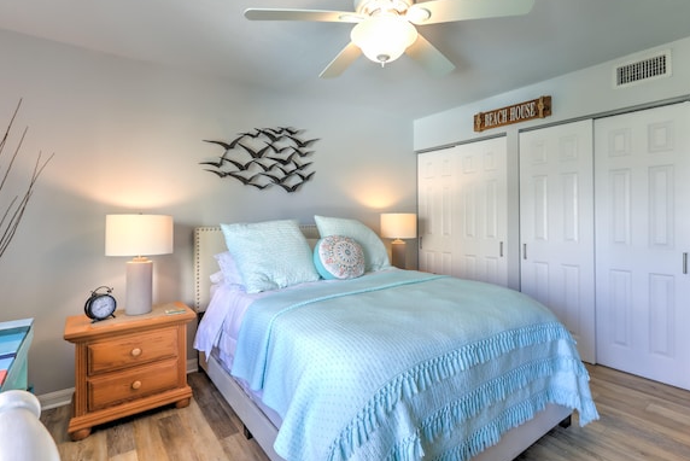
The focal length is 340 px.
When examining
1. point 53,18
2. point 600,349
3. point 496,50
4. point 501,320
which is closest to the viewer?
point 501,320

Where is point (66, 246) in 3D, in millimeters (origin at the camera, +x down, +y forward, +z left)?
(104, 2194, 1807)

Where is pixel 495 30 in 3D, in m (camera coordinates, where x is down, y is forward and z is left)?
(-1.23, 2.05, -0.93)

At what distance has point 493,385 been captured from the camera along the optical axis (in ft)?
4.69

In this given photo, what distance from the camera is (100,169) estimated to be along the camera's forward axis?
2.29 m

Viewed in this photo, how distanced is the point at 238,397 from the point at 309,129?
233 centimetres

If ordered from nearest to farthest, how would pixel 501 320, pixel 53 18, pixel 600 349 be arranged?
pixel 501 320 → pixel 53 18 → pixel 600 349

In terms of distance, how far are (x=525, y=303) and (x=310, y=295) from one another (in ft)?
3.75

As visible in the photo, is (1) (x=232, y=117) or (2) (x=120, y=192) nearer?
(2) (x=120, y=192)

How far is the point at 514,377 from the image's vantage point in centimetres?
152

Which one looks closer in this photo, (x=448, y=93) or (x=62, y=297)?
(x=62, y=297)

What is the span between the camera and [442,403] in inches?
49.2

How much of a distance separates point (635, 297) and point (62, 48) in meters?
4.34

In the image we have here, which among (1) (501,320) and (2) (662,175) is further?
(2) (662,175)

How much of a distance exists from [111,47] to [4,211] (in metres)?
1.23

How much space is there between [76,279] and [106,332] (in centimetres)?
64

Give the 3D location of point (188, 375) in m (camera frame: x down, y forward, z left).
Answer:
(1.09, 2.56, 1.17)

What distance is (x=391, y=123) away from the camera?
12.6 ft

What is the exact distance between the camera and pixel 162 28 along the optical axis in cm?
199

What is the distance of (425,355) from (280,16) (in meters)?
1.51

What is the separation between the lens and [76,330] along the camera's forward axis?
1.82 metres

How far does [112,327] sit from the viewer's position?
1.89 meters

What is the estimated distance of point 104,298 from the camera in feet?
6.54
